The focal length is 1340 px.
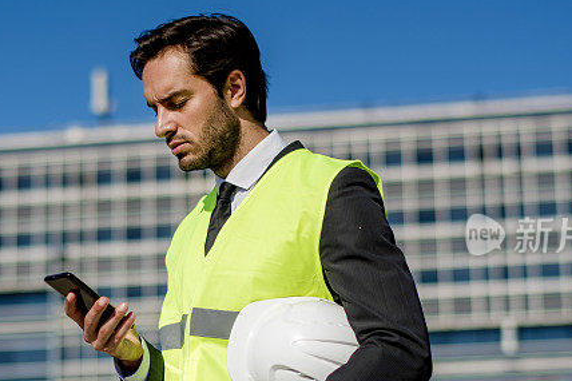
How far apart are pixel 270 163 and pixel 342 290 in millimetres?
406

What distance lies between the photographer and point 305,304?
2514 mm

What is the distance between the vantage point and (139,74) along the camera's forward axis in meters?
2.84

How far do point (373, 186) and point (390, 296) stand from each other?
0.88ft

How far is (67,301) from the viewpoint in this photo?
2.65 metres

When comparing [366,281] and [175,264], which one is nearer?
[366,281]

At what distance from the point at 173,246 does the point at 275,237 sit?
0.54m

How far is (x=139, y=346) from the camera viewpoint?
114 inches

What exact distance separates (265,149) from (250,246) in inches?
10.7

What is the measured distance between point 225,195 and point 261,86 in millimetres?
245

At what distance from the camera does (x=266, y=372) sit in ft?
8.08

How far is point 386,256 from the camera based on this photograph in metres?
2.51

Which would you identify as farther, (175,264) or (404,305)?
(175,264)

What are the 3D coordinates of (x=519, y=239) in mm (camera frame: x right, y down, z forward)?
(833, 177, 4835)

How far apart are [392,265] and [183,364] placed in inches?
20.4

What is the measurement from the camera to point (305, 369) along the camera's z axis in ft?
8.03

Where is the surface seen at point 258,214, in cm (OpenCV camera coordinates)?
(-5, 5, 266)

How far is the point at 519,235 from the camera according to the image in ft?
15.9

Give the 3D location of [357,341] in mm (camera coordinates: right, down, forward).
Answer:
(133, 280, 2489)

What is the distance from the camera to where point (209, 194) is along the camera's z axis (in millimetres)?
3122
